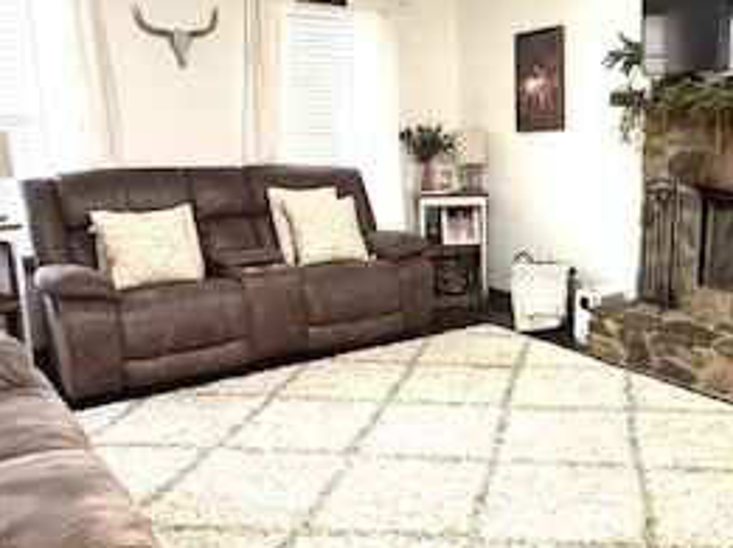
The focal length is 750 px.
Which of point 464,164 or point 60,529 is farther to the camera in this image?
point 464,164

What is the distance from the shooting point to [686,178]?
3.78 meters

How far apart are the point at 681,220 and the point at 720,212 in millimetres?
218

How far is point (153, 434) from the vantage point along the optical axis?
3245 mm

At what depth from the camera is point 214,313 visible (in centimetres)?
387

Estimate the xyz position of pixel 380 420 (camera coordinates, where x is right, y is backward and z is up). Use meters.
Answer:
(0.09, -3.21, -0.62)

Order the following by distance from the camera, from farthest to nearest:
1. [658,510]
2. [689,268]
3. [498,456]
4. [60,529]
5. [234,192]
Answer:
1. [234,192]
2. [689,268]
3. [498,456]
4. [658,510]
5. [60,529]

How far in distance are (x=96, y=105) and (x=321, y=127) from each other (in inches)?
53.6

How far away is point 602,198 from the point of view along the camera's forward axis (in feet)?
14.4

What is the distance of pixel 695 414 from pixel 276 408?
5.98 feet

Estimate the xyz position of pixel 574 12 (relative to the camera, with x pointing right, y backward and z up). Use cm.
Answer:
(131, -443, 162)

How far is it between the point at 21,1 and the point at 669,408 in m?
3.83

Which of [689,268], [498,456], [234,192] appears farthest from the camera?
[234,192]

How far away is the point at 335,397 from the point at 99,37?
2420mm

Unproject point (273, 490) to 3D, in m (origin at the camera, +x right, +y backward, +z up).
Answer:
(-0.28, -2.66, -0.74)

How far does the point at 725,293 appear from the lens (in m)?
3.64

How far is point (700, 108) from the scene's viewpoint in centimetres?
345

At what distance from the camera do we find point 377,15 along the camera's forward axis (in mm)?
5113

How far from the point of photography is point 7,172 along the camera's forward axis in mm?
4031

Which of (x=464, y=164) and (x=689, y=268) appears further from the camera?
(x=464, y=164)

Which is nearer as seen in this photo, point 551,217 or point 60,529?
point 60,529

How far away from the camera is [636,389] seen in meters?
3.34

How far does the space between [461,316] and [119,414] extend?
2152 millimetres
